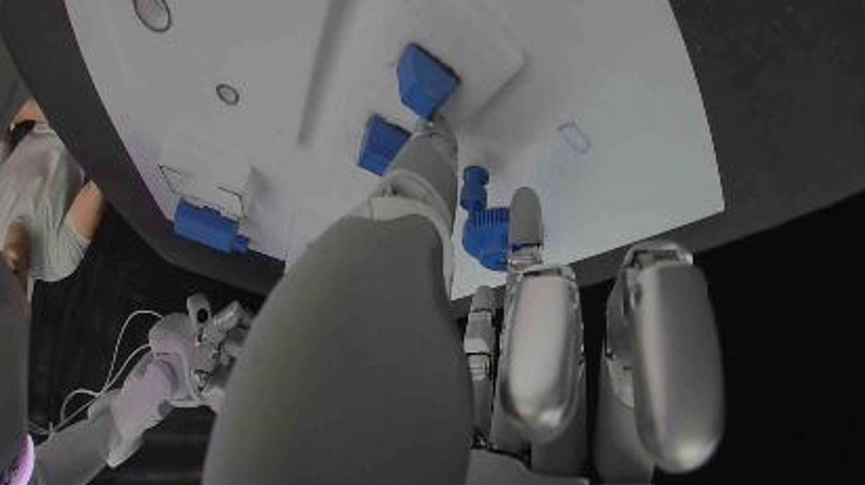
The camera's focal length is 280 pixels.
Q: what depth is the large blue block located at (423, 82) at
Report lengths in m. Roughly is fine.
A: Roughly 0.08 m.
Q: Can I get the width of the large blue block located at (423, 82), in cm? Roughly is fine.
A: It's about 2 cm across.
